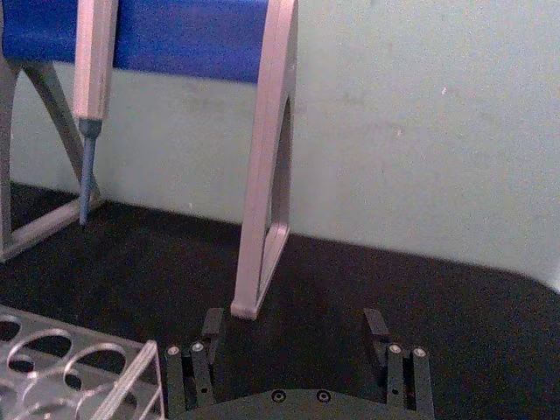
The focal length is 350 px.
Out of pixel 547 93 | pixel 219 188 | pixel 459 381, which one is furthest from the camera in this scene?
pixel 219 188

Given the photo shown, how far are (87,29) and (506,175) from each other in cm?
44.7

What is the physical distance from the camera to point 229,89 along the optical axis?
420 mm

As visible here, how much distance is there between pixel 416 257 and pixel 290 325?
0.214 meters

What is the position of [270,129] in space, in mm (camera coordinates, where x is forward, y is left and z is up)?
(284, 6, 66)

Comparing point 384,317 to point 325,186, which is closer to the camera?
point 384,317

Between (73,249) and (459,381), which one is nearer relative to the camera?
(459,381)

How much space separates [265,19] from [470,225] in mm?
340

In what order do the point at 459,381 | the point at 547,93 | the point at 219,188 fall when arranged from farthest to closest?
the point at 219,188
the point at 547,93
the point at 459,381

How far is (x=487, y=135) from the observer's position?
15.10 inches

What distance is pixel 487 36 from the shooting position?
34.7cm

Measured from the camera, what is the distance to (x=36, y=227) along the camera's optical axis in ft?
1.346

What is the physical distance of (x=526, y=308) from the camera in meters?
0.374

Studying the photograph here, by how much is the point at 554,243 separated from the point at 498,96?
0.197 metres

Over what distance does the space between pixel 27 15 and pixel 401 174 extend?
16.44 inches

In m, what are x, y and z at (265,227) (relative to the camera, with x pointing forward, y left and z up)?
(0.308, 0.011, -0.016)

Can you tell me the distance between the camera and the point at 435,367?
293mm

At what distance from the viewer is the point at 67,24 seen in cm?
30.9

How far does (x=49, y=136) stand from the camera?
0.504m

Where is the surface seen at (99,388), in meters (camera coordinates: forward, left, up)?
(0.193, 0.101, -0.101)

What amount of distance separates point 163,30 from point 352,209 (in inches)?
11.56

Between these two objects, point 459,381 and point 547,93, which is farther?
point 547,93

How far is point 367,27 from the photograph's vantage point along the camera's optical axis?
0.365 metres
